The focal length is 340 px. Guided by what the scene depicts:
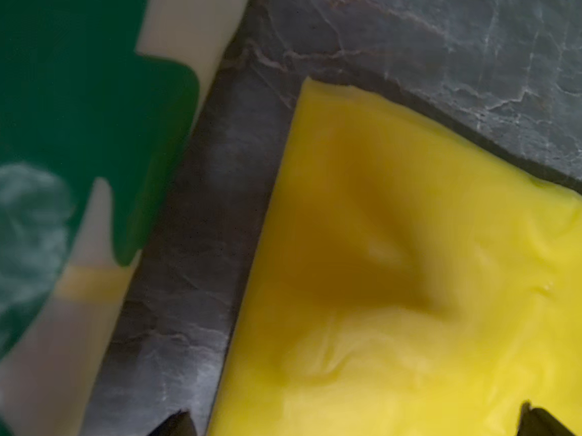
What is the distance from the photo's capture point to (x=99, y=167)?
0.074 metres

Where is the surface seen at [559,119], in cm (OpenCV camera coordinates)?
(11.5, -4.0, 12.8)

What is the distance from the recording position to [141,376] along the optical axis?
124 millimetres

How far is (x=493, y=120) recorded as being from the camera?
0.125 meters

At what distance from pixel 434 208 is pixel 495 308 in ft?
0.162

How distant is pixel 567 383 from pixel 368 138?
0.145 meters

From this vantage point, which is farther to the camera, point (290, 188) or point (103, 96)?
point (290, 188)

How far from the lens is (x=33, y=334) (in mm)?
77

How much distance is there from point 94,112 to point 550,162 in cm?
16.0

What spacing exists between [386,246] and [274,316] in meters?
0.043

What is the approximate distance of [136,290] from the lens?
0.120m

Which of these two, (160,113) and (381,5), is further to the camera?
(381,5)

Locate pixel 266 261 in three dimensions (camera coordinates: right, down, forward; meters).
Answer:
(-0.007, 0.014, 0.116)

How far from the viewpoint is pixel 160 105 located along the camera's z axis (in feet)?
0.251

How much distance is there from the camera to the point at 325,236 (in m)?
0.113

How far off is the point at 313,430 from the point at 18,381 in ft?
0.277

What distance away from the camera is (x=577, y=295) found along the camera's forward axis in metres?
0.128

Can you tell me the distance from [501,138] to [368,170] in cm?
6.5

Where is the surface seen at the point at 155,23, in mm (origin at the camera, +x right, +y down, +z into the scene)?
(-24, -34, 72)

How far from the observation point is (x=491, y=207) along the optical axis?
116 millimetres
